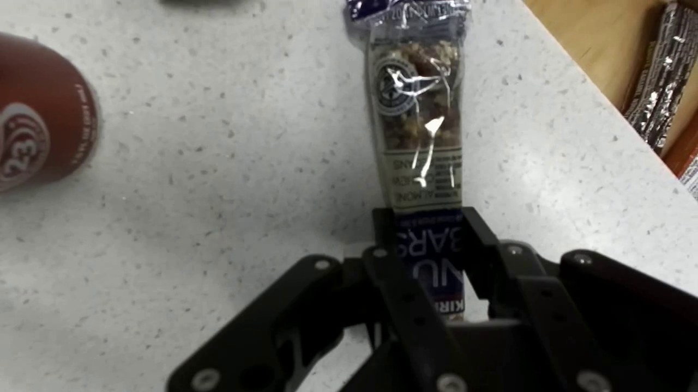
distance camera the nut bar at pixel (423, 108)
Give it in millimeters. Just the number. 144
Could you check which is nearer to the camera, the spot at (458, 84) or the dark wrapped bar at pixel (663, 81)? spot at (458, 84)
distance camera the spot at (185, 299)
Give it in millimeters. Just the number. 177
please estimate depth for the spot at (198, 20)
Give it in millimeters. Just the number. 156
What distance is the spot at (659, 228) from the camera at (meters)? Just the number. 0.179
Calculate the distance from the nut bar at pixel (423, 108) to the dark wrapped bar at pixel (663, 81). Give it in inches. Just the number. 10.0
